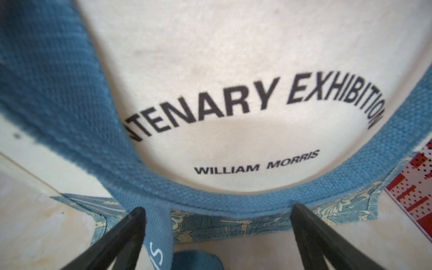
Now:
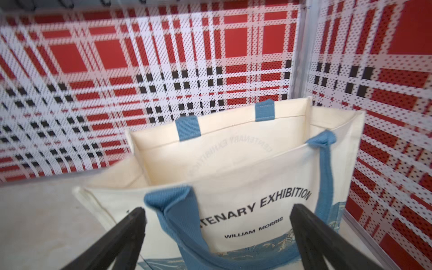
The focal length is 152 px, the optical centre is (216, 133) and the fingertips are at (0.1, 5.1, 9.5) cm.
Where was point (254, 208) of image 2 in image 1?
[272, 98]
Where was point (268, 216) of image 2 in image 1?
[294, 140]
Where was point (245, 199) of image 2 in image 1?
[255, 55]
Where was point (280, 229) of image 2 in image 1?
[307, 173]
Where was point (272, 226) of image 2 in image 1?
[294, 166]
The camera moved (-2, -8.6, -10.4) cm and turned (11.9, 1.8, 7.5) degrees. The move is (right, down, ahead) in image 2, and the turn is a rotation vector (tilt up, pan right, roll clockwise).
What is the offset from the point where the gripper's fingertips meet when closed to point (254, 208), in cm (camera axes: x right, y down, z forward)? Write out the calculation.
In image 1: (272, 98)
Lens distortion: small
Without the rotation = (272, 98) rotated by (-11.9, -1.8, -7.5) degrees = (262, 124)
Shift in y = 124 − 208 = -84 px
Pixels from centre = 124 − 133 = -9 px
Depth = (focal length × move down − pixels from centre × move ahead) ÷ shift = (152 × (-8.6) − (-9) × (-10.4)) ÷ (-84) = (-1307.2 − 93.6) ÷ (-84) = -1400.8 ÷ (-84) = 16.7 cm
Right of the camera ≈ 4.2 cm
Down from the camera ≈ 7.7 cm
Offset = (right, down, depth) − fingertips = (4.2, 7.7, 16.7) − (0.1, 5.1, 9.5) = (4.1, 2.6, 7.2) cm
Would the fingertips close on that exact spot? no
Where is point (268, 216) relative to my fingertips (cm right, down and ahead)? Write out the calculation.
In image 1: (294, 140)
Lens distortion: small
Without the rotation = (294, 140) rotated by (-11.9, -1.8, -7.5) degrees = (292, 162)
Shift in y = 162 − 216 = -54 px
Pixels from centre = 162 − 133 = 29 px
Depth = (focal length × move down − pixels from centre × move ahead) ÷ shift = (152 × (-8.6) − 29 × (-10.4)) ÷ (-54) = (-1307.2 − (-301.6)) ÷ (-54) = -1005.6 ÷ (-54) = 18.6 cm
Right of the camera ≈ 6.4 cm
Down from the camera ≈ 9.5 cm
Offset = (right, down, depth) − fingertips = (6.4, 9.5, 18.6) − (0.1, 5.1, 9.5) = (6.3, 4.4, 9.1) cm
Would the fingertips close on that exact spot? no
